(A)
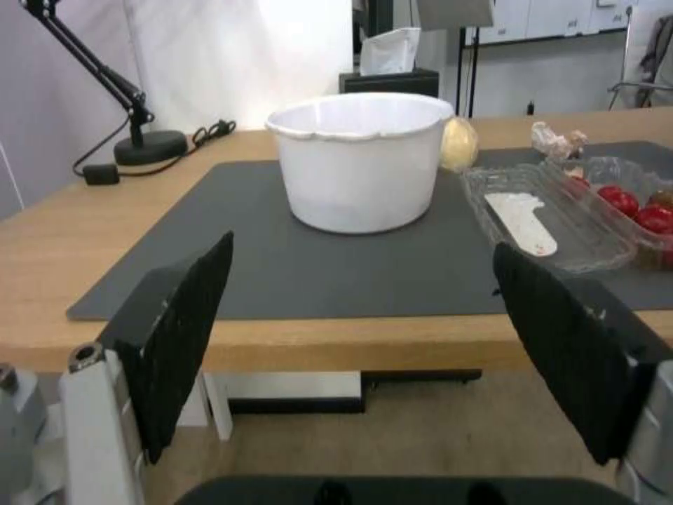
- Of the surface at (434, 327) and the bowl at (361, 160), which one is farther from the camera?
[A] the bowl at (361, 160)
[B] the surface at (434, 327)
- A
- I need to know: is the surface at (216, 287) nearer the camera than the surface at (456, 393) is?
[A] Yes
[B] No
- A
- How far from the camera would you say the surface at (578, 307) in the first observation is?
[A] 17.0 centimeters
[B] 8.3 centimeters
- B
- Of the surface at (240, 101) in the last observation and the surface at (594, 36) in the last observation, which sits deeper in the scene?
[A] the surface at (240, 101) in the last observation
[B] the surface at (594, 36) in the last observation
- B
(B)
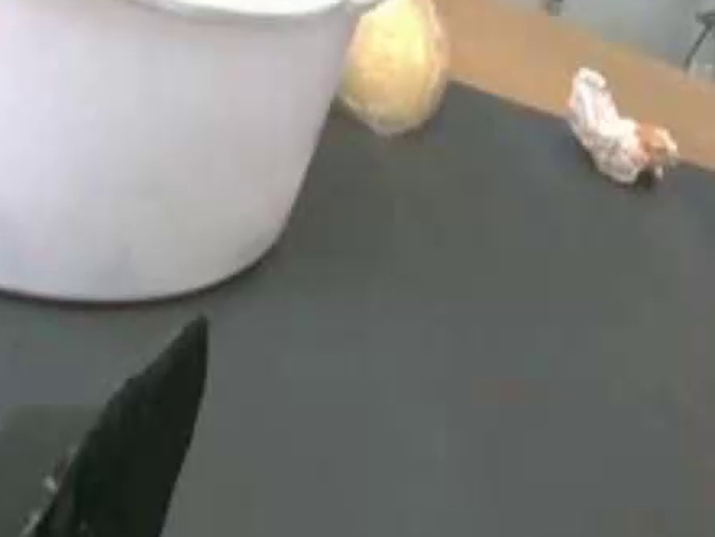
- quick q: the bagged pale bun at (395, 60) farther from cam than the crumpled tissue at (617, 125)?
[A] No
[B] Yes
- A
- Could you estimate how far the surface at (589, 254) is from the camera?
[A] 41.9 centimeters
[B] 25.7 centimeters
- A
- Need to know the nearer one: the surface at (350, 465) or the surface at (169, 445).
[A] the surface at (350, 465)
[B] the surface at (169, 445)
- B
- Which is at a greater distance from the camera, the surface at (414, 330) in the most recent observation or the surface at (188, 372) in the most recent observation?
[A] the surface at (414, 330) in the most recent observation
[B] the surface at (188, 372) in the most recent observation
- A
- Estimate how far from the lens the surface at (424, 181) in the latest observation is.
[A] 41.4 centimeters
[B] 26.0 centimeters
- A
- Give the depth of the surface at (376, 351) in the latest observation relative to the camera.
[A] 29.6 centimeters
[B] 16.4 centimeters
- A
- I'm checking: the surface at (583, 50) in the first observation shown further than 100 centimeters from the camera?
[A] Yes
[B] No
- A
